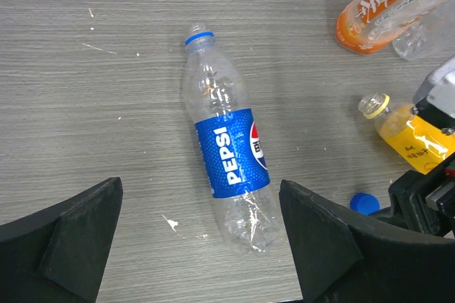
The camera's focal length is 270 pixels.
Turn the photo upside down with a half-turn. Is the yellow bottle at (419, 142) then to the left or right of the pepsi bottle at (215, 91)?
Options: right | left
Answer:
left
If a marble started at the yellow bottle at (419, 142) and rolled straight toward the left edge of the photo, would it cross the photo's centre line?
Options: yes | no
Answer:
yes
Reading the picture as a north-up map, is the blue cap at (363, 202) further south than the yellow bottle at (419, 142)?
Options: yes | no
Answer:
yes
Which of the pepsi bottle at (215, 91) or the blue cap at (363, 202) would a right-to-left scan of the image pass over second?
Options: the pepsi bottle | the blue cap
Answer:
the pepsi bottle
